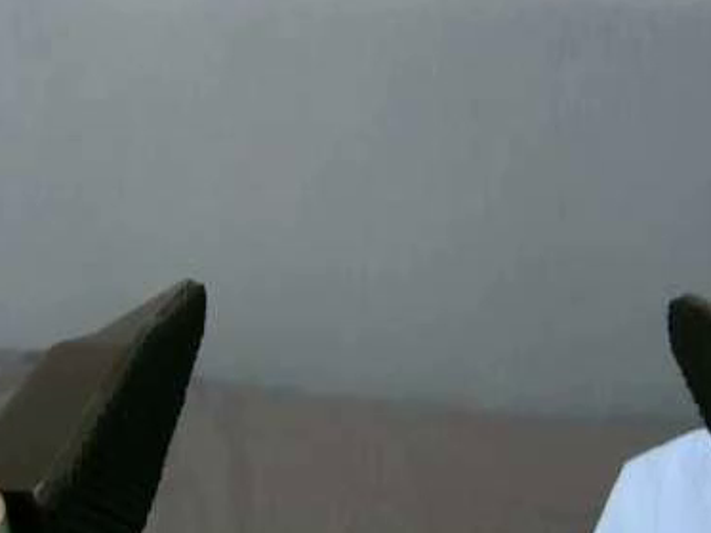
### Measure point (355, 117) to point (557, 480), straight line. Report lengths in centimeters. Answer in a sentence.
The real-world distance between point (355, 117) and point (557, 480) is approximately 33.6 centimeters.

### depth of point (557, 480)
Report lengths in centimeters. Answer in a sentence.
Relative to the camera, point (557, 480) sits at a depth of 51.0 centimeters.

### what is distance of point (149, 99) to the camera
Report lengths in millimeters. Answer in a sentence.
From the viewpoint of this photo, point (149, 99) is 682 millimeters away.

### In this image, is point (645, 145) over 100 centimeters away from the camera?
No.

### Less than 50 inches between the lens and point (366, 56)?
Yes.

